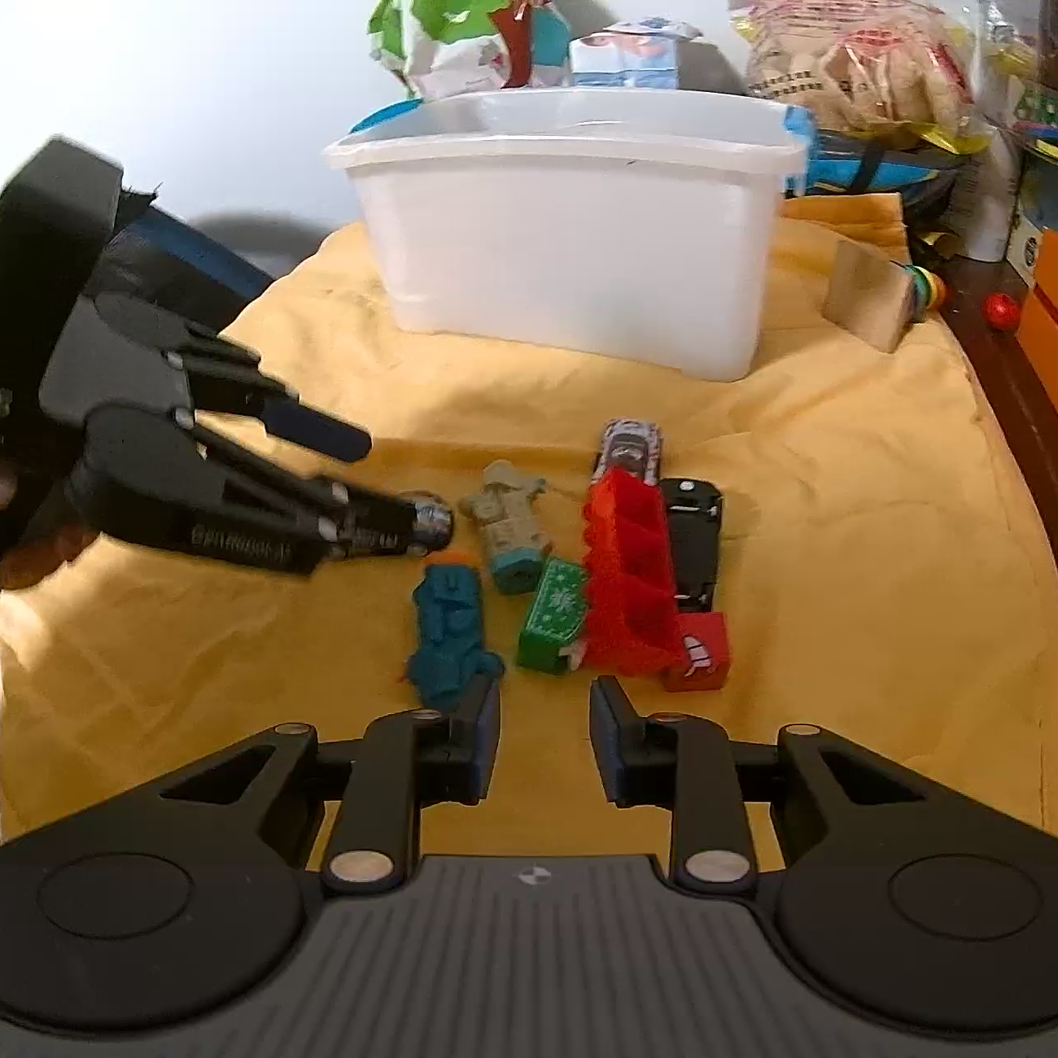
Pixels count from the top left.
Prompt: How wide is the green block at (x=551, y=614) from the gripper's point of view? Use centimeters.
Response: Just about 2 centimeters.

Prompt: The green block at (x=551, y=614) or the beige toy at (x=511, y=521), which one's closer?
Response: The green block, I think.

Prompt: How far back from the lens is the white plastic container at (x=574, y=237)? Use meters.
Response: The white plastic container at (x=574, y=237) sits about 0.28 meters away.

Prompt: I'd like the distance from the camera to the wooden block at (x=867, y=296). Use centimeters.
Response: The depth is 32 centimeters.

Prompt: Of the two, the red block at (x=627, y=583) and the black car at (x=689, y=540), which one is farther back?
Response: the black car

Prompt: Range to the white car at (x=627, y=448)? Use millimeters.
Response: About 263 millimeters from the camera.

